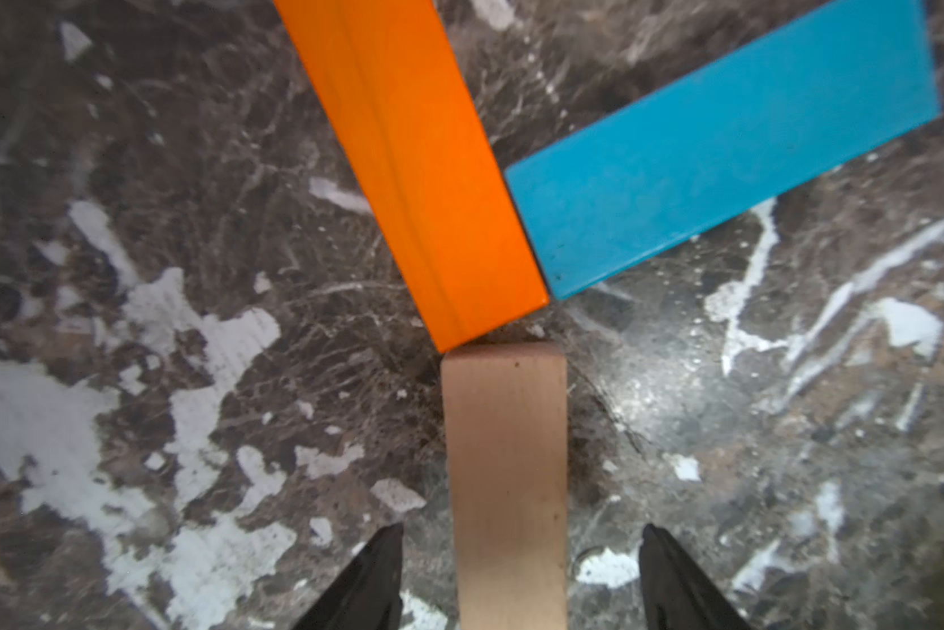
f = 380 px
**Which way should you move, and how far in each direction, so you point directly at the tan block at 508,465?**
left: 0.3cm and up: 2.0cm

